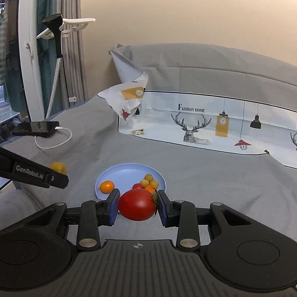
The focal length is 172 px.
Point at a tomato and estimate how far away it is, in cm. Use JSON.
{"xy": [137, 207], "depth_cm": 11.7}
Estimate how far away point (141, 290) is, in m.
0.036
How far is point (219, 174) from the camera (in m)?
0.517
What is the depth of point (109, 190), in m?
0.448
